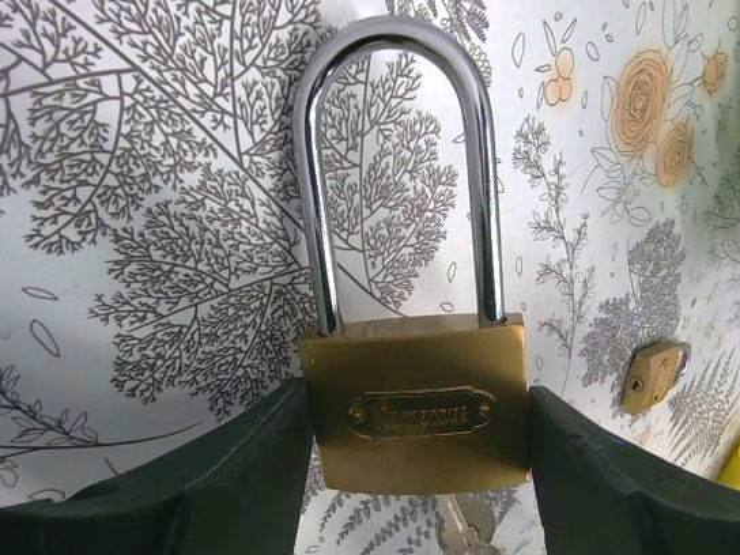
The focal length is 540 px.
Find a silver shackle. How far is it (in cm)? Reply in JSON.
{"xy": [385, 33], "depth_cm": 11.2}
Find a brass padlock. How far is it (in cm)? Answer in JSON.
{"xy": [418, 397], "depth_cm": 13.2}
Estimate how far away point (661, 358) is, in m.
0.283
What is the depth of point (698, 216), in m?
0.273
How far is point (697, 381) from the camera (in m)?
0.364
